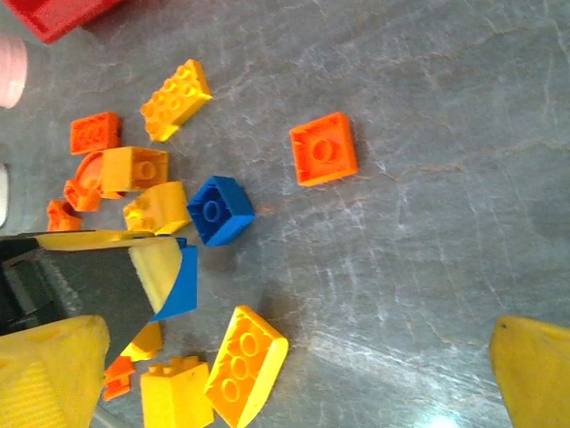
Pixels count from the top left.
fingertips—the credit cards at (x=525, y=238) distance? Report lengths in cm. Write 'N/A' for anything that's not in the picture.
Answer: N/A
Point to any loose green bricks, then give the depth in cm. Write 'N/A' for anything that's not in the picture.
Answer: N/A
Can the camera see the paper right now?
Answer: no
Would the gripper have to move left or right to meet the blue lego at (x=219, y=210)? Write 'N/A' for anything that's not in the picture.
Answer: left
